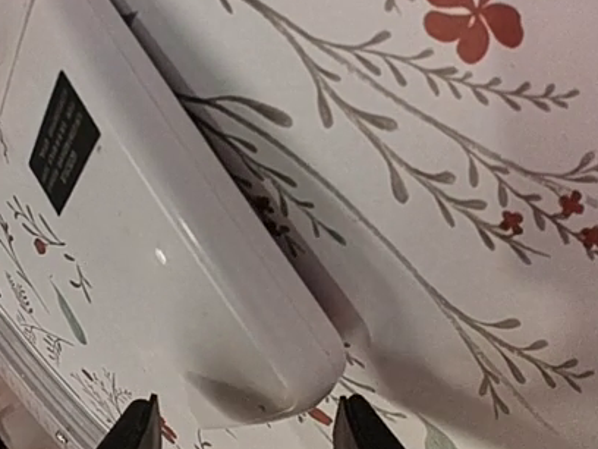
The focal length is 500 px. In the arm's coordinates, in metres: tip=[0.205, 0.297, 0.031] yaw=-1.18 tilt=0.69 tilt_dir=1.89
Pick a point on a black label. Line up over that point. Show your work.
Black label: at (69, 135)
Going straight down, the gripper lands at: (247, 420)
Error right in the picture ≈ -0.048 m
Error up in the picture ≈ 0.052 m
Picture right, in the arm's axes = (cos(yaw), sin(yaw)) = (cos(-1.18), sin(-1.18)) = (0.381, -0.925)
Picture up, in the arm's axes = (-sin(yaw), cos(yaw)) = (0.925, 0.381)
Move = error right * picture right + error up * picture up = -0.048 * (0.381, -0.925) + 0.052 * (0.925, 0.381) = (0.030, 0.064) m
New position = tip + move = (0.205, 0.297) + (0.030, 0.064) = (0.235, 0.361) m
Length of the move = sqrt(0.030^2 + 0.064^2) = 0.071 m
Lined up to begin with (within 0.02 m)? 0.071 >= 0.02, so no
